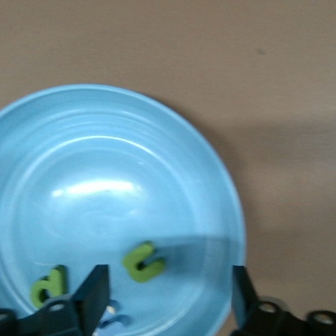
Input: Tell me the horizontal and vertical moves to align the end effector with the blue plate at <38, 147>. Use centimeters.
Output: That's 9 cm to the left and 8 cm up.
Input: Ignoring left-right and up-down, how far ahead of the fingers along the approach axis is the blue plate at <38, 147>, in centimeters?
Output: Approximately 4 cm.
